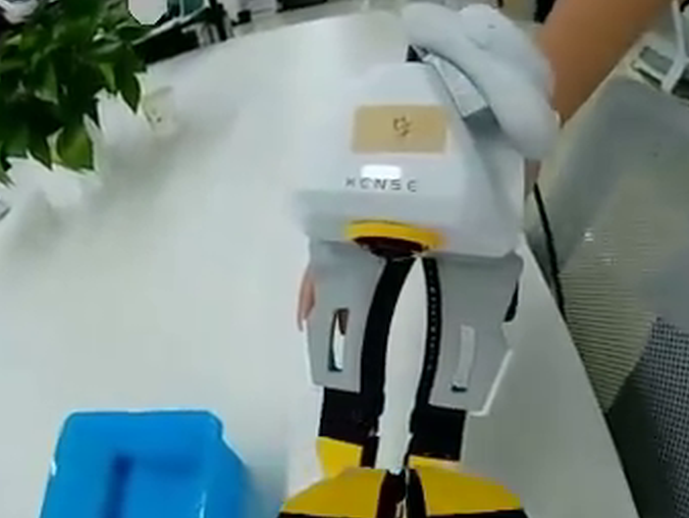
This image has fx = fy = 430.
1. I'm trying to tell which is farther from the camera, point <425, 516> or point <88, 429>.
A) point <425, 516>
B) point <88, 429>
B
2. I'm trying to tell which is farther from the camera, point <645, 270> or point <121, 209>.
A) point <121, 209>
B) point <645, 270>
A
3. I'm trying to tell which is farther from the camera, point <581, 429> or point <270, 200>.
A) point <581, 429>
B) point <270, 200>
B
